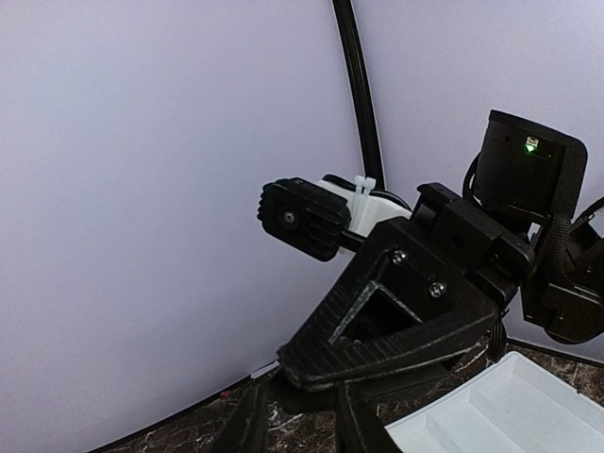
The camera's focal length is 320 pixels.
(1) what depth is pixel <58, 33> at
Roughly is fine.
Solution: 0.32 m.
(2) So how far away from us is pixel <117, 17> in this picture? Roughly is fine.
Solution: 0.37 m.
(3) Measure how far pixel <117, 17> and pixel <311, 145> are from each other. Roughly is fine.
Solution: 0.43 m.
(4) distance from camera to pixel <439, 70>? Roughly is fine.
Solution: 0.53 m.
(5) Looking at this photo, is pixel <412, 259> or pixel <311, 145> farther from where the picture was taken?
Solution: Pixel <311, 145>.
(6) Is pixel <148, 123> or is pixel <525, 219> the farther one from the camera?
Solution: Pixel <148, 123>.
